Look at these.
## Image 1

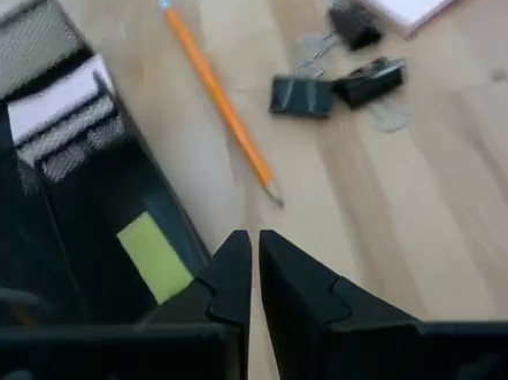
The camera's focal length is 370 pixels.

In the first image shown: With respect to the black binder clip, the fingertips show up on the left side of the frame.
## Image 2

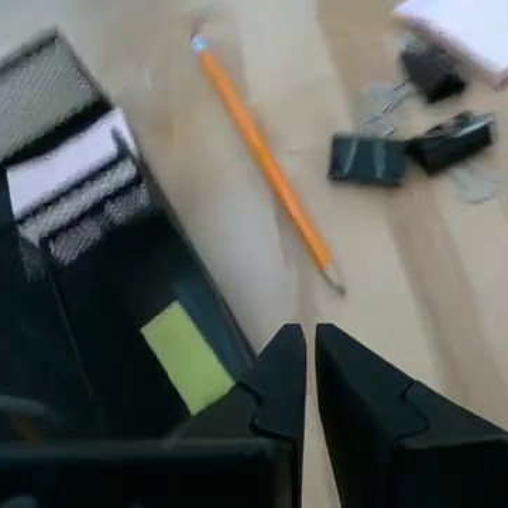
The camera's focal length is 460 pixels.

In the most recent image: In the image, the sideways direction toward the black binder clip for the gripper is right.
